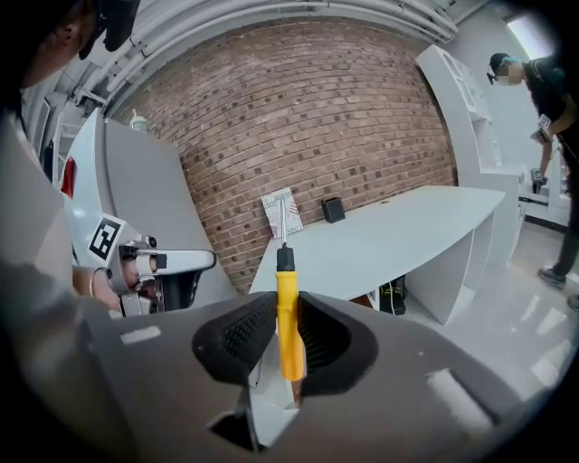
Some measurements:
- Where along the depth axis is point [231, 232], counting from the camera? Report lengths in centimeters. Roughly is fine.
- about 84 centimetres
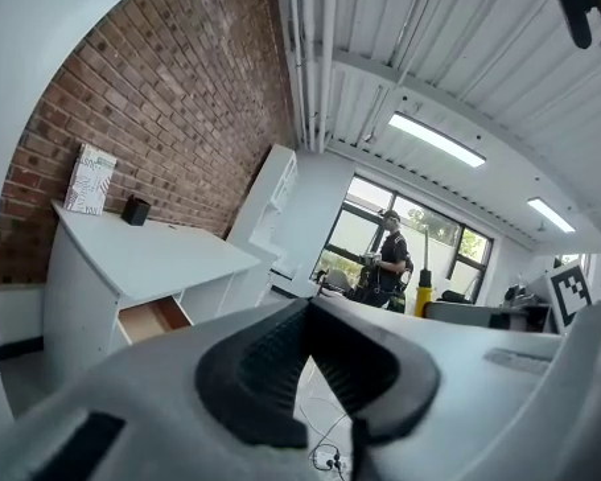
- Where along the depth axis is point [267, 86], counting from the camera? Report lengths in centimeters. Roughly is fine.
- about 144 centimetres
